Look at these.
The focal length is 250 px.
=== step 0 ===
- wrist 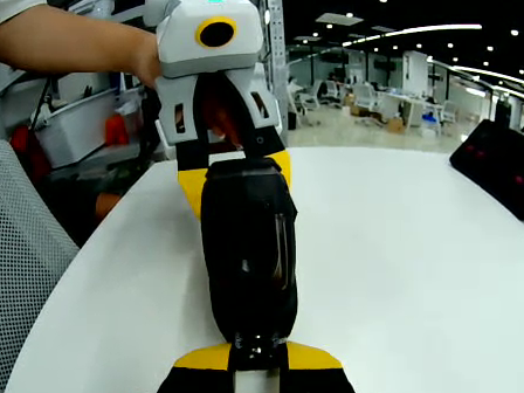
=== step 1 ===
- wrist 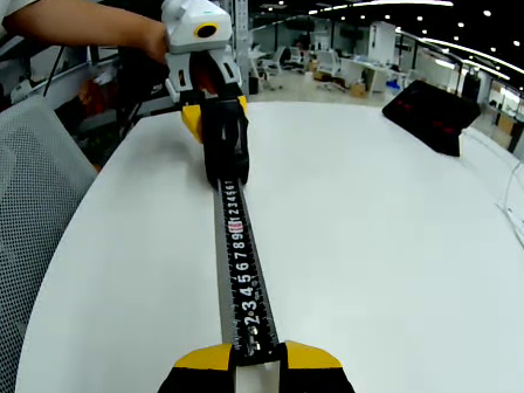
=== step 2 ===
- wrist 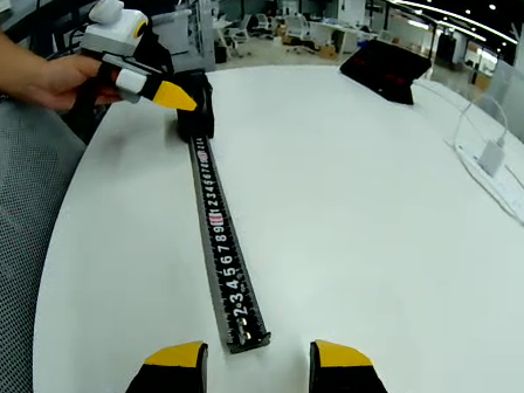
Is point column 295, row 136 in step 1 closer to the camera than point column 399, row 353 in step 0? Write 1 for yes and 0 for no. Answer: 0
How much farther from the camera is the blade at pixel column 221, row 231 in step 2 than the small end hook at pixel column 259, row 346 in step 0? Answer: 8.2 centimetres
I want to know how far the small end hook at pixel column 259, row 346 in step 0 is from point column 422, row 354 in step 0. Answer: about 10.2 centimetres
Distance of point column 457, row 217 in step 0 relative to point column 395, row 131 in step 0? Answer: about 379.0 centimetres
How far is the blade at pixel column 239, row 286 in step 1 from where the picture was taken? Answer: about 14.5 centimetres
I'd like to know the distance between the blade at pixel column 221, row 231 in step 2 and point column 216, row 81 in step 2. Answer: about 43.4 centimetres
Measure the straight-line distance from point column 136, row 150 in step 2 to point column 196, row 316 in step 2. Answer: about 23.3 centimetres
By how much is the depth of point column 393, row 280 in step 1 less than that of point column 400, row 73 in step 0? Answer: 440.7 centimetres
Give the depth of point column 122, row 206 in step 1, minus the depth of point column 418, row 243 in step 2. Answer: 6.2 centimetres
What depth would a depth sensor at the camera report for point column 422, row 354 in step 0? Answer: about 10.3 centimetres
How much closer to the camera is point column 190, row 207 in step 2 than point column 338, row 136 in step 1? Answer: 18.2 centimetres
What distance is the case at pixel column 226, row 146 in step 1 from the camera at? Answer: about 24.4 centimetres
